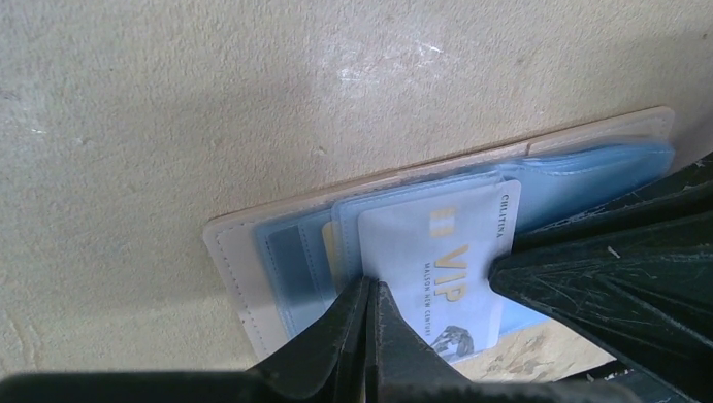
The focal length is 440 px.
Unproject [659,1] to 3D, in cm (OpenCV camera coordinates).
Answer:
(8.8, -5.8, 12.3)

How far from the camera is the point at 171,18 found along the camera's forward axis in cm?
9.6

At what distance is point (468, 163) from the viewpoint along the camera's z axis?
0.450 feet

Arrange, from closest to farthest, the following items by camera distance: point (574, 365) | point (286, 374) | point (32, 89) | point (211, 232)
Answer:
1. point (286, 374)
2. point (32, 89)
3. point (211, 232)
4. point (574, 365)

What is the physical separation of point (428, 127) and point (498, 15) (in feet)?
0.112

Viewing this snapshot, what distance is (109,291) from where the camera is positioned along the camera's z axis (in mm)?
131

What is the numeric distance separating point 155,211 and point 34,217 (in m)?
0.026

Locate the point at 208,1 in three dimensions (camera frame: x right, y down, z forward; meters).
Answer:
(-0.030, -0.042, 0.096)

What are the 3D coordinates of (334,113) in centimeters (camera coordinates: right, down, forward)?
(-0.5, -2.3, 11.7)

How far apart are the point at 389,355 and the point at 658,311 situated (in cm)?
10.0

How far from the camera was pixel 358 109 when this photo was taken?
11.9cm

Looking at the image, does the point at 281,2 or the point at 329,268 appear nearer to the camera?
the point at 281,2

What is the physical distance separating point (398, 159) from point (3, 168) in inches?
3.73

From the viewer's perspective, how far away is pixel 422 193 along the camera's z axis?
0.449 feet

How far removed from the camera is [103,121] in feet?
0.341

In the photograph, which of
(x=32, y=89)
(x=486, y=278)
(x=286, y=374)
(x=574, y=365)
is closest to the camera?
(x=286, y=374)

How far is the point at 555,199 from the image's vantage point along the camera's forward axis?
15.4 cm

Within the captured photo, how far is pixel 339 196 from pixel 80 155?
6.5 cm

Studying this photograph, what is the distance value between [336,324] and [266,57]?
0.063 m

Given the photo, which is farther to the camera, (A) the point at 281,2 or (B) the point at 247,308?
(B) the point at 247,308

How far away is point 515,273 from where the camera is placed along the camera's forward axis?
0.148 meters

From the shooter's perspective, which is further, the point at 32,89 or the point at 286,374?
the point at 32,89

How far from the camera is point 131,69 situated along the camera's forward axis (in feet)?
0.327
